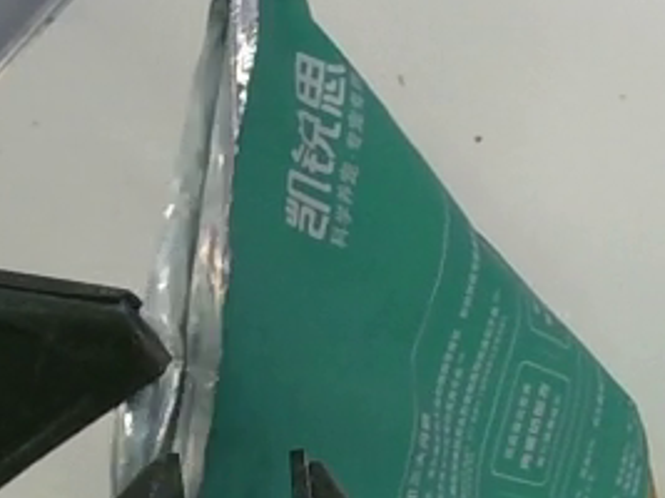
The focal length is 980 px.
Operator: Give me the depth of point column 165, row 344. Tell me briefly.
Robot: The camera is 16.0 centimeters from point column 165, row 344.
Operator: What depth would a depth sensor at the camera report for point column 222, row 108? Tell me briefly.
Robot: Point column 222, row 108 sits about 17.5 centimeters away.
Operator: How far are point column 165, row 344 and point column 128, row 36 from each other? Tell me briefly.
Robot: 51.5 centimeters
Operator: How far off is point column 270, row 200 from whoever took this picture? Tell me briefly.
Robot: Looks like 18.3 centimeters.
